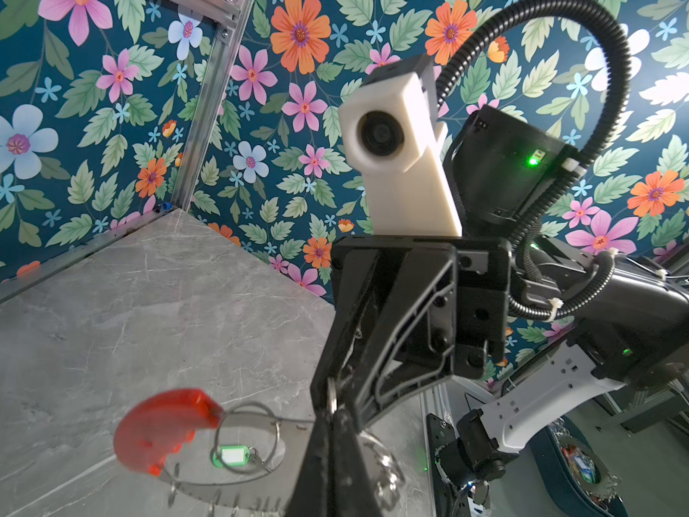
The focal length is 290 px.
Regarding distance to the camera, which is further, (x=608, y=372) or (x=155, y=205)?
(x=155, y=205)

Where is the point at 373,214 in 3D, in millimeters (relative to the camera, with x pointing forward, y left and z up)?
(153, -15, 22)

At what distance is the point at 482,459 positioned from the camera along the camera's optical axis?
0.49m

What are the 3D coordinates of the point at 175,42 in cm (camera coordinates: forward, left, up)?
(46.8, 27.6, 33.1)

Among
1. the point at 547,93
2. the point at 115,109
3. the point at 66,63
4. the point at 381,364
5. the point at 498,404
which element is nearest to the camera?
the point at 381,364

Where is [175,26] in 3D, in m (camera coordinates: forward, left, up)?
(0.450, 0.266, 0.341)

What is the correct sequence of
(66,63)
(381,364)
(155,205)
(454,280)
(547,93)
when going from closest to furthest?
(381,364), (454,280), (66,63), (547,93), (155,205)

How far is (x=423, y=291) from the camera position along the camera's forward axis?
12.3 cm

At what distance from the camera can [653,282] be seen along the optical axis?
29.5cm

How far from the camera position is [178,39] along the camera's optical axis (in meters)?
0.47

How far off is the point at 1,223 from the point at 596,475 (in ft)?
4.03

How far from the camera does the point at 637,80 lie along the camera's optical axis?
0.51m

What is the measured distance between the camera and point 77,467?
11.94 inches

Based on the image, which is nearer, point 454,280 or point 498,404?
point 454,280

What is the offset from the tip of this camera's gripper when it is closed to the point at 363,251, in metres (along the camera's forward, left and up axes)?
(0.059, -0.012, 0.054)

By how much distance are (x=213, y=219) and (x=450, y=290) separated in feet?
2.46

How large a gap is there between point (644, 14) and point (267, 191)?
2.414ft

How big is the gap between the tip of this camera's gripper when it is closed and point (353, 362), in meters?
0.03

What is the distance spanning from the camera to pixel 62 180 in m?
0.41

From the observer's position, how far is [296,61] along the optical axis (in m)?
0.58

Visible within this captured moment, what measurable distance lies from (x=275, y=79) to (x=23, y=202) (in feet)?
1.48

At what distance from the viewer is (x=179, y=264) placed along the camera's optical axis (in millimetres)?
577

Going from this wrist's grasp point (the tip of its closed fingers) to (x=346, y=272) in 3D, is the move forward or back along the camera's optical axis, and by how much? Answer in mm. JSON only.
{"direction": "forward", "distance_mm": 55}

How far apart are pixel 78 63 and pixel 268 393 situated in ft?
1.65

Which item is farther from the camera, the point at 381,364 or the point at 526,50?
the point at 526,50

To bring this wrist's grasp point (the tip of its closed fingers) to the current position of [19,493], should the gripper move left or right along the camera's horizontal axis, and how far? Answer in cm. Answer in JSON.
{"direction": "left", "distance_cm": 31.3}

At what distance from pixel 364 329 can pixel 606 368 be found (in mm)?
401
